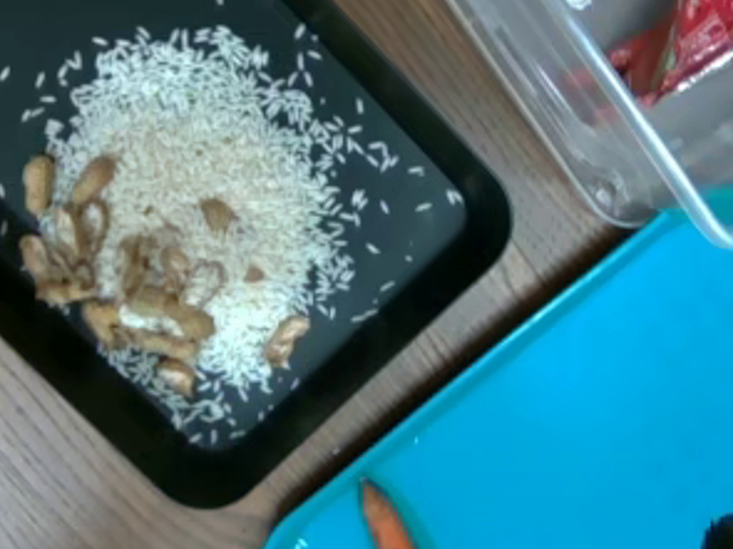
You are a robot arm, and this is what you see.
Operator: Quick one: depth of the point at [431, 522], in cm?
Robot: 38.2 cm
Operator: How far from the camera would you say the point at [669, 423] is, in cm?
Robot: 38.4 cm
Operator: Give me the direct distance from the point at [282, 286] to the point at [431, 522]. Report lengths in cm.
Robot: 13.2 cm
